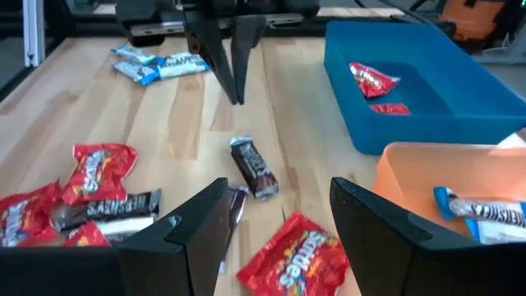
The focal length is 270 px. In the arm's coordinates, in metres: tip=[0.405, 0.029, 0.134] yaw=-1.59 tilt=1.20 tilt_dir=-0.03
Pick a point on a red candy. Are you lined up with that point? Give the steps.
Red candy: pixel (298, 266)
Spot straight below the gripper: below the picture
Offset right in the picture ≈ 0.022 m
Offset up in the picture ≈ 0.024 m
Picture right, in the arm's axes = (cos(yaw), sin(yaw)) = (cos(-1.59), sin(-1.59)) = (-0.019, -1.000)
Picture up, in the arm's axes = (-sin(yaw), cos(yaw)) = (1.000, -0.019)
Move = offset right × picture right + offset up × picture up = 0.022 × (-0.019, -1.000) + 0.024 × (1.000, -0.019) = (0.024, -0.022) m
New position = tip + move = (0.405, 0.029) + (0.024, -0.022) = (0.429, 0.007) m
Length of the move = √(0.024² + (-0.022)²) = 0.033 m
Lined up (within 0.02 m)? 0.033 ≥ 0.02, so no
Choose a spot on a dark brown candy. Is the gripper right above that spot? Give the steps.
Dark brown candy: pixel (261, 182)
Spot straight below the gripper: below the picture
Offset right in the picture ≈ -0.008 m
Offset up in the picture ≈ 0.108 m
Picture right, in the arm's axes = (cos(yaw), sin(yaw)) = (cos(-1.59), sin(-1.59)) = (-0.019, -1.000)
Picture up, in the arm's axes = (-sin(yaw), cos(yaw)) = (1.000, -0.019)
Move = offset right × picture right + offset up × picture up = -0.008 × (-0.019, -1.000) + 0.108 × (1.000, -0.019) = (0.108, 0.006) m
New position = tip + move = (0.405, 0.029) + (0.108, 0.006) = (0.513, 0.035) m
Length of the move = √(0.108² + 0.006²) = 0.108 m
Lined up (within 0.02 m)? 0.108 ≥ 0.02, so no
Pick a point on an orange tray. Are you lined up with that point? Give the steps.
Orange tray: pixel (481, 171)
Spot straight below the gripper: below the picture
Offset right in the picture ≈ 0.208 m
Offset up in the picture ≈ 0.108 m
Picture right, in the arm's axes = (cos(yaw), sin(yaw)) = (cos(-1.59), sin(-1.59)) = (-0.019, -1.000)
Picture up, in the arm's axes = (-sin(yaw), cos(yaw)) = (1.000, -0.019)
Move = offset right × picture right + offset up × picture up = 0.208 × (-0.019, -1.000) + 0.108 × (1.000, -0.019) = (0.104, -0.210) m
New position = tip + move = (0.405, 0.029) + (0.104, -0.210) = (0.509, -0.181) m
Length of the move = √(0.104² + (-0.210)²) = 0.234 m
Lined up (within 0.02 m)? 0.234 ≥ 0.02, so no
